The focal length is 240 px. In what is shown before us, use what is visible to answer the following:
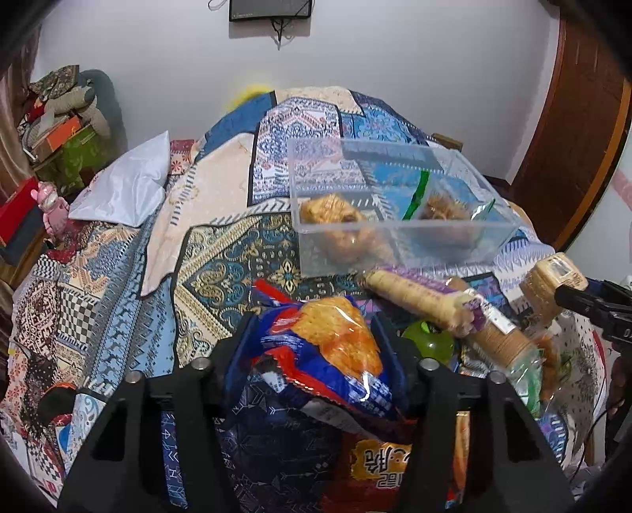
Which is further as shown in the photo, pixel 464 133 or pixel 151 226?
pixel 464 133

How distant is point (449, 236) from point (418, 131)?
1.610ft

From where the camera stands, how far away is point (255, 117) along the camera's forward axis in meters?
0.442

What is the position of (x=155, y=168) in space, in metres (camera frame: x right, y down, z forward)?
(-0.511, -0.275, 0.613)

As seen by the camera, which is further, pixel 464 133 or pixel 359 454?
pixel 464 133

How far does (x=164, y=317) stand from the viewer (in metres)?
0.209

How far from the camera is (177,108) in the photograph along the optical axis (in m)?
1.032

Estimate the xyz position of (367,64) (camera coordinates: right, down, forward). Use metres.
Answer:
(0.280, -1.045, 1.004)

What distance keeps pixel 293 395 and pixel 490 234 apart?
24.7 cm

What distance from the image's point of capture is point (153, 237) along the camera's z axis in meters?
0.289

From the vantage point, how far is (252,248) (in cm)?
25.1

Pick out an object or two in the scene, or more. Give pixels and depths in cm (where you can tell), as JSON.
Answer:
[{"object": "pastry pack", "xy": [336, 221]}, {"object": "patterned bedspread", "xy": [221, 253], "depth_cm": 24.7}, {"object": "green-edged snack bag", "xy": [446, 209], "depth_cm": 23.5}]

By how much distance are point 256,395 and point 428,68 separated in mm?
1637

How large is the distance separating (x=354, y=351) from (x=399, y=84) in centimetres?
151.7

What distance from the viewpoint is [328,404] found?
0.081 metres

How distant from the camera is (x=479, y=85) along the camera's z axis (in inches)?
41.12

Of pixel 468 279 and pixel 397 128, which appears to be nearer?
pixel 468 279

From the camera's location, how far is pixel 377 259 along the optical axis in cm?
22.4
